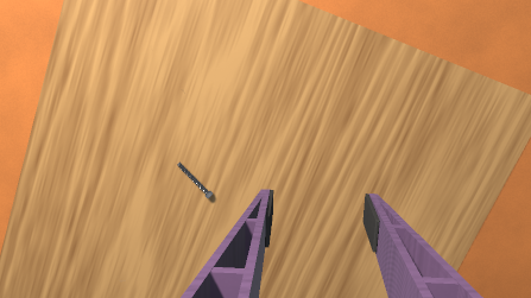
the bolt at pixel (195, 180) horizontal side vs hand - left
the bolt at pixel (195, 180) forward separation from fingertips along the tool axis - 3.8 in
